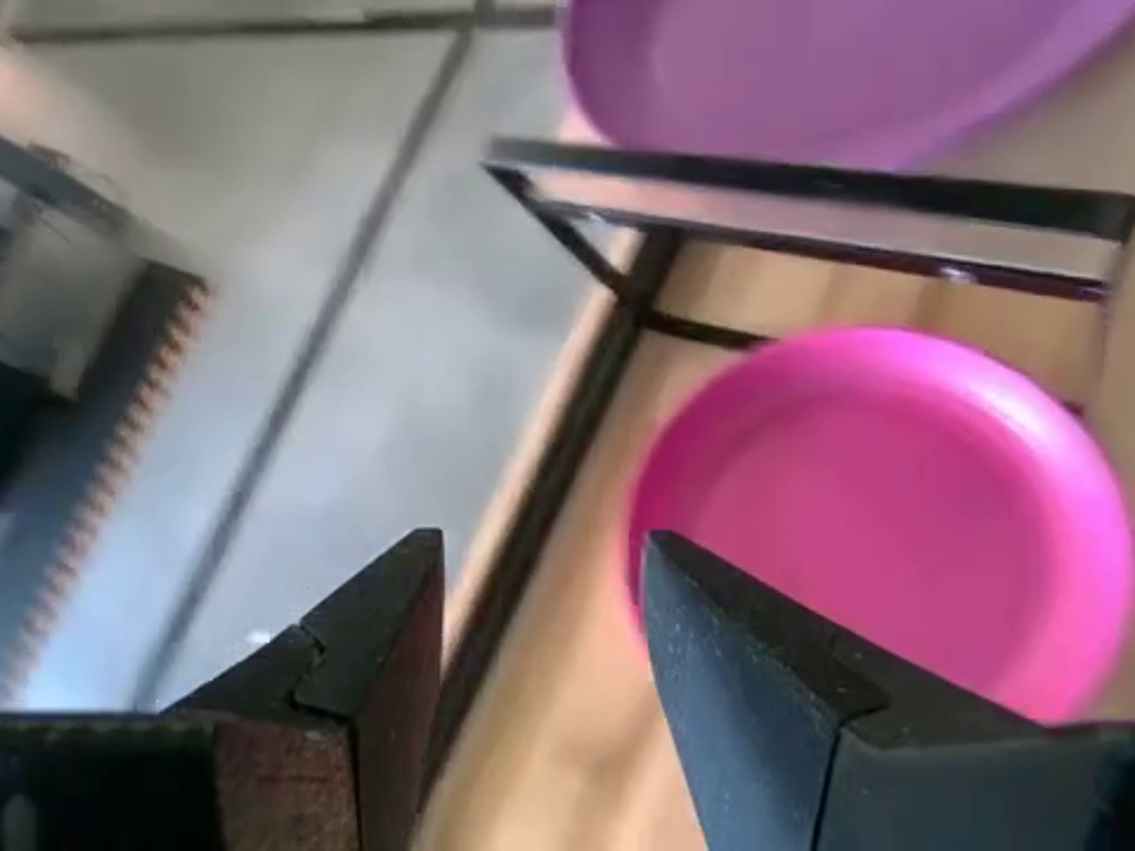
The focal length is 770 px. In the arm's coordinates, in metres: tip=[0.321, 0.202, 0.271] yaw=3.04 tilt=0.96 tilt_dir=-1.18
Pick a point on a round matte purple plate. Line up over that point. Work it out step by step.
Round matte purple plate: pixel (852, 83)
Going straight down, the gripper lands at: (883, 720)
Error right in the picture ≈ 0.054 m, ignoring height (the point only appears left of the landing spot because of the viewpoint)
Error up in the picture ≈ 0.186 m
Picture right, in the arm's axes = (cos(yaw), sin(yaw)) = (cos(3.04), sin(3.04)) = (-0.995, 0.101)
Picture up, in the arm's axes = (-sin(yaw), cos(yaw)) = (-0.101, -0.995)
Move = error right * picture right + error up * picture up = 0.054 * (-0.995, 0.101) + 0.186 * (-0.101, -0.995) = (-0.073, -0.180) m
New position = tip + move = (0.321, 0.202) + (-0.073, -0.180) = (0.248, 0.022) m
Length of the move = sqrt((-0.073)^2 + (-0.180)^2) = 0.194 m
Already lined up (within 0.02 m)? 0.194 >= 0.02, so no
